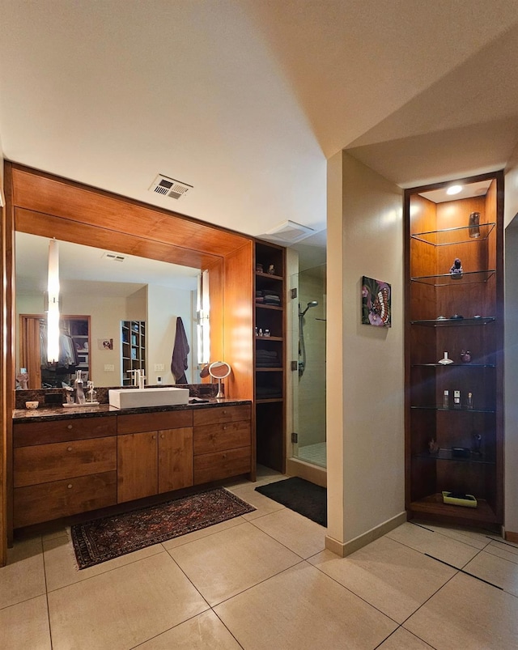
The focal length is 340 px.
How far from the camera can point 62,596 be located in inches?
68.1

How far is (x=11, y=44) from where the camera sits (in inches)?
52.9

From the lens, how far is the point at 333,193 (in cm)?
218

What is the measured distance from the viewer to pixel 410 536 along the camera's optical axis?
7.52 feet

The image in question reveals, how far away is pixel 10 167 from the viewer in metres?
2.14

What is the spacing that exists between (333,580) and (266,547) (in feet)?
1.64

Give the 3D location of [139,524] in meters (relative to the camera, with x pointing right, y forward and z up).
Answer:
(-0.88, 2.48, -1.47)

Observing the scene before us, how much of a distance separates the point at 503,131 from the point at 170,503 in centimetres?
347

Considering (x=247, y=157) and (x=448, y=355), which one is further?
(x=448, y=355)

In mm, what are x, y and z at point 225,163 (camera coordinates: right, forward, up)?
(-218, 2199, 1053)

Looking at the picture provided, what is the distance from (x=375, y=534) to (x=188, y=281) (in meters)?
2.96

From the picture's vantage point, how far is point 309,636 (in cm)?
146

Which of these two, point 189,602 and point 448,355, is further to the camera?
point 448,355

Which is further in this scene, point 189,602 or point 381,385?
point 381,385

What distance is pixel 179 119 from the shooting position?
1788 mm

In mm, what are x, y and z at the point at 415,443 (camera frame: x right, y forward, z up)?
(1210, 2613, -913)

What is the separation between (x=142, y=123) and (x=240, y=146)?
0.56 m

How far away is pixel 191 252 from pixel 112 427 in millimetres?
1964

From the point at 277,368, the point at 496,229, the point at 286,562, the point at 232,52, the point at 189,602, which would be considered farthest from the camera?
the point at 277,368

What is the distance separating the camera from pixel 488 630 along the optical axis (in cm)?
150

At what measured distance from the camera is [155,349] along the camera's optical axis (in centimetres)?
356

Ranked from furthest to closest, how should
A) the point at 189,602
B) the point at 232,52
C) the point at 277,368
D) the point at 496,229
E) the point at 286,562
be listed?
1. the point at 277,368
2. the point at 496,229
3. the point at 286,562
4. the point at 189,602
5. the point at 232,52

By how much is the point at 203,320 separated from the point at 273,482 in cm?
190
